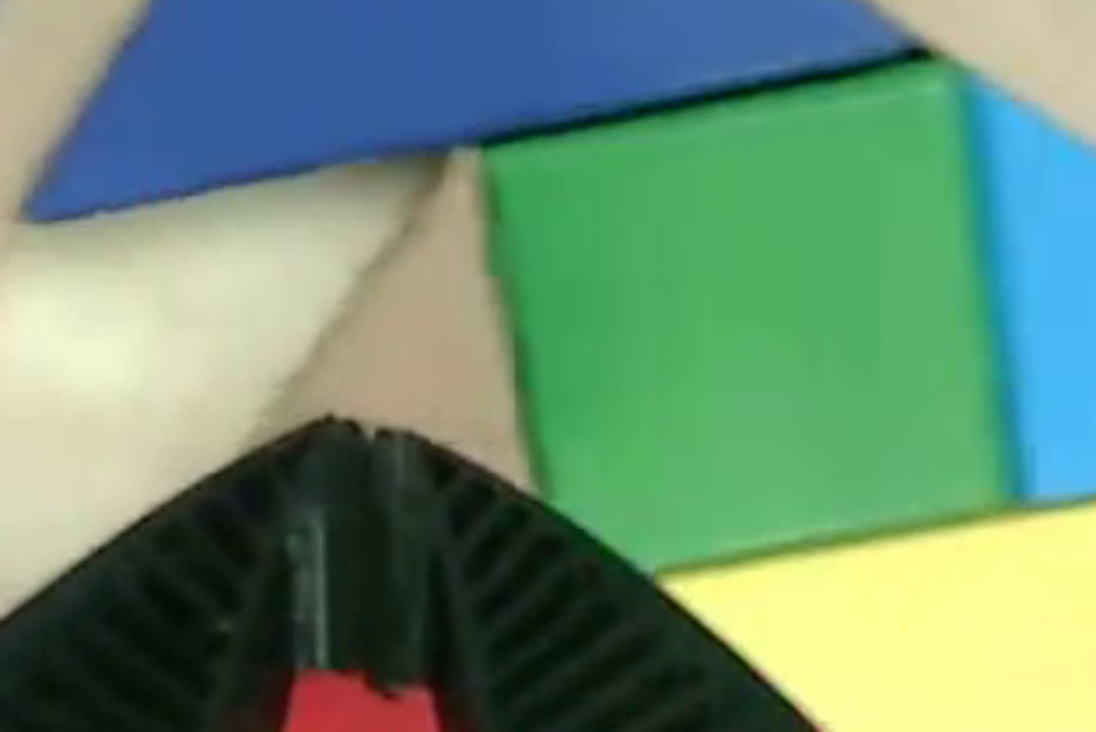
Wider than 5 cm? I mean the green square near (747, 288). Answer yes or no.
No
